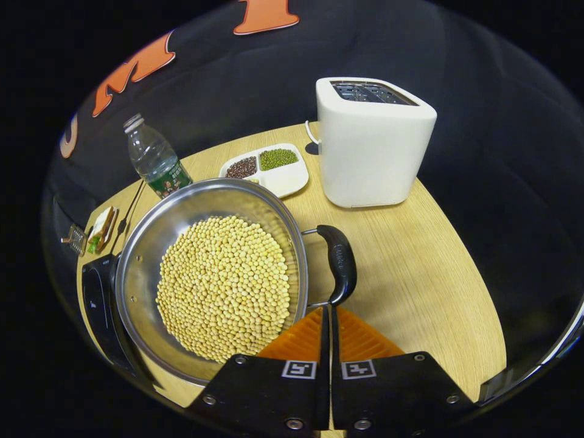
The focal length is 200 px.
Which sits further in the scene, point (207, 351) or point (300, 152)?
point (300, 152)

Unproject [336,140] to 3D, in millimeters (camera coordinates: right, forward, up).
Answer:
(39, 165, 84)

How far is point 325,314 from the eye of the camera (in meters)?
0.116

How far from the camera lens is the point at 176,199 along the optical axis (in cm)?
24.1

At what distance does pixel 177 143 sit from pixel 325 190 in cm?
50.5

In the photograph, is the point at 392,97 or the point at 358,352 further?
the point at 392,97

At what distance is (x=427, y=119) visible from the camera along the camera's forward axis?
12.2cm

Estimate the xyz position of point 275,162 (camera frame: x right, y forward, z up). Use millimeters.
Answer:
(-31, 318, 108)

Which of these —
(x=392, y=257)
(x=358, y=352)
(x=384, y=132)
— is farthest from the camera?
(x=392, y=257)

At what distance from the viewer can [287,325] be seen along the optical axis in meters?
0.163

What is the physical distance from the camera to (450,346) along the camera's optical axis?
114 mm

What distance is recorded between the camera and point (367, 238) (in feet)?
0.723

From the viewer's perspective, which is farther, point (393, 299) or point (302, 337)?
point (393, 299)

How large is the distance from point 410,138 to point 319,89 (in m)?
0.128

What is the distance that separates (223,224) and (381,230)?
209mm

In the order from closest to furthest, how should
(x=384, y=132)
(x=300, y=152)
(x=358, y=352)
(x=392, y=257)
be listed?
(x=358, y=352), (x=384, y=132), (x=392, y=257), (x=300, y=152)

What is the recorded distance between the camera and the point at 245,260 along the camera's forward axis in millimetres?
224

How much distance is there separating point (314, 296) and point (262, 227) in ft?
0.370

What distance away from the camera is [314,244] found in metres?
0.232

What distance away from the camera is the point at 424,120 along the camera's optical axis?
123 mm

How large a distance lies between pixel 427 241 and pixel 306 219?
161 millimetres

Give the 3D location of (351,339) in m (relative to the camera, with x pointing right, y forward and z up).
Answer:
(0.029, 0.084, -0.076)

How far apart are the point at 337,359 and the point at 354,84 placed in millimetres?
365
